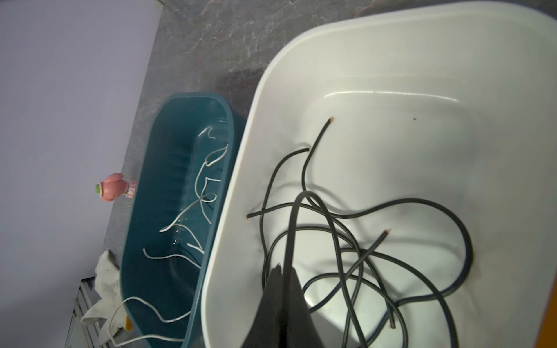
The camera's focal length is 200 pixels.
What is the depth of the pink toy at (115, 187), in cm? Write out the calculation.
Physical size ≈ 4.4 cm
Edges: (113, 173), (117, 196)
Size in the image = √((117 - 113)² + (196 - 173)²) = 23 px
Distance from the camera = focal length · physical size / size in the image = 200 · 4.4 / 23 = 38.3 cm
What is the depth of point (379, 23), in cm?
11.1
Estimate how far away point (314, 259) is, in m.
0.176
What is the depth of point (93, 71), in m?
0.444
